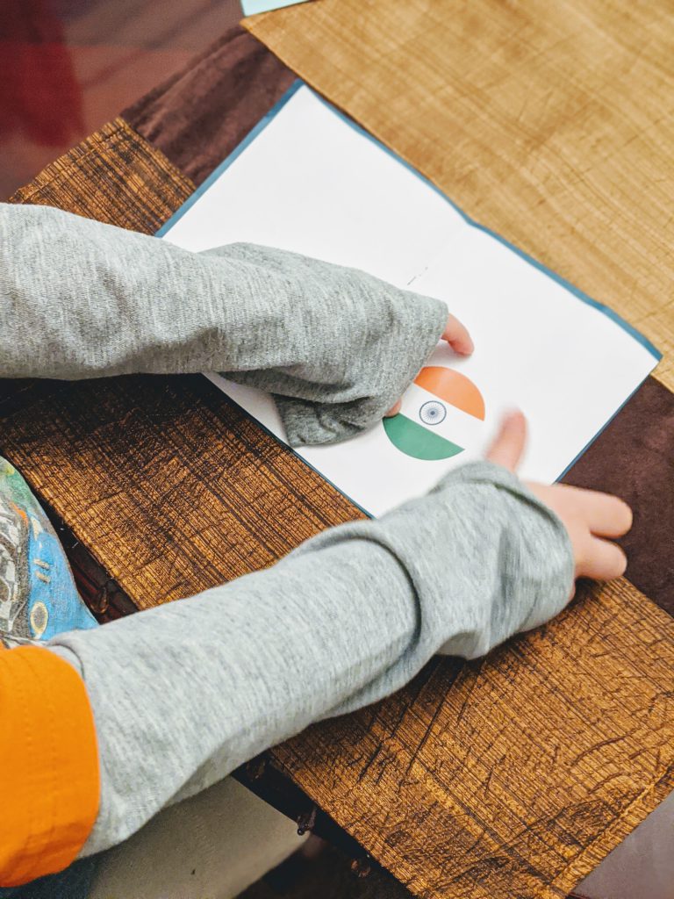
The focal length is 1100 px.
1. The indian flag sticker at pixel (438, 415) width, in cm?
5.5 cm
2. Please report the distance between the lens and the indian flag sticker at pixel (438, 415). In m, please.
It's about 0.613 m away.
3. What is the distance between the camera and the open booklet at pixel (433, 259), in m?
It's roughly 0.640 m from the lens.
